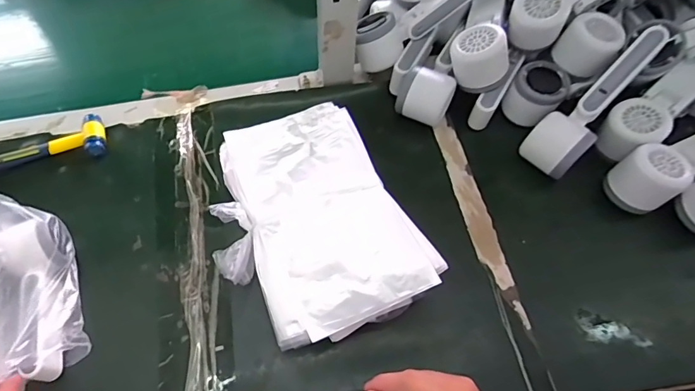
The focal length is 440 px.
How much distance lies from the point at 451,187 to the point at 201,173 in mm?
294

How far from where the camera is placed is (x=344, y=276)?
412 mm

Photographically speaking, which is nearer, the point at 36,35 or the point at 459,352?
the point at 459,352

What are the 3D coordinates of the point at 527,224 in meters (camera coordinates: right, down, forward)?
(0.192, 0.033, 0.508)

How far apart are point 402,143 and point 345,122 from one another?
0.309ft

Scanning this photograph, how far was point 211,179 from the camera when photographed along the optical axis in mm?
507

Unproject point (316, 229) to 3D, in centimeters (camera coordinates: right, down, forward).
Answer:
(-3.2, 3.5, 43.1)

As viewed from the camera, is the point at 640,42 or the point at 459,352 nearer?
the point at 459,352

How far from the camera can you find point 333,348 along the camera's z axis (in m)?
0.426

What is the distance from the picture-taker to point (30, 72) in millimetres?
1896

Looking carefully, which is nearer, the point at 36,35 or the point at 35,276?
the point at 35,276

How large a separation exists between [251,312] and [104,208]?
226 millimetres

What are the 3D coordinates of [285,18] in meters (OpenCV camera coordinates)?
(-0.108, -0.296, 0.751)

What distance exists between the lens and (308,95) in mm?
562

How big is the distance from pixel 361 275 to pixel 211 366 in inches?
6.78

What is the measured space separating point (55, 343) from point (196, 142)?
270mm

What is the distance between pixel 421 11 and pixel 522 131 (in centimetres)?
18.9

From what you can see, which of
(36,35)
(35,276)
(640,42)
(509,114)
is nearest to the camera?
(35,276)

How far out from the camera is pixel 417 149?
0.551m

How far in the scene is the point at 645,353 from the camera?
1.489ft

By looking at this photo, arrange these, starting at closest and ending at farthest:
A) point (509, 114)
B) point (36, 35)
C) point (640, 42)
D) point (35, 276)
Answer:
point (35, 276) < point (640, 42) < point (509, 114) < point (36, 35)

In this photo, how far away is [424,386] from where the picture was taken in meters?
0.353

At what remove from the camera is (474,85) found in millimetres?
536
